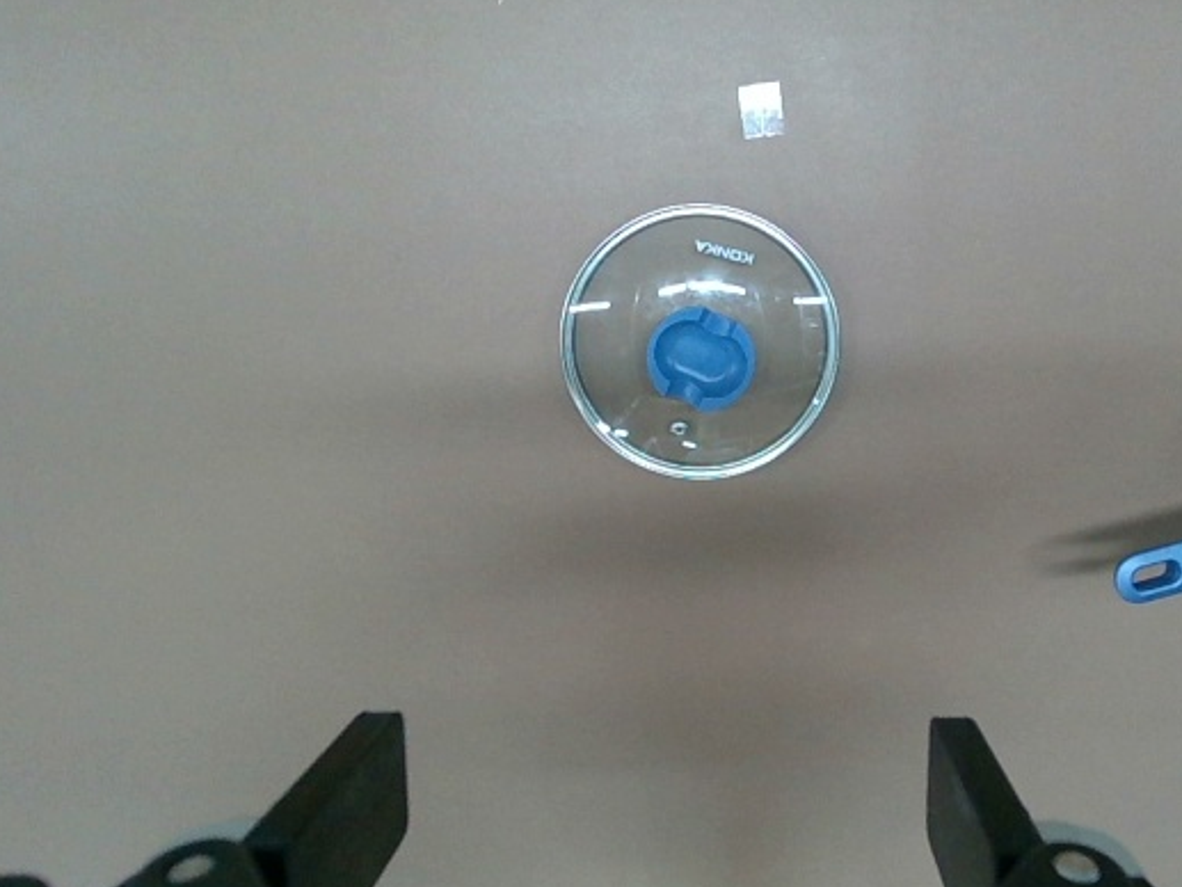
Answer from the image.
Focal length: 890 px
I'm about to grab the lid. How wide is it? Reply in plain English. Looks like 16.9 cm.
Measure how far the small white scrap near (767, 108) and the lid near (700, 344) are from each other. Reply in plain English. Roughly 14.9 cm in a straight line.
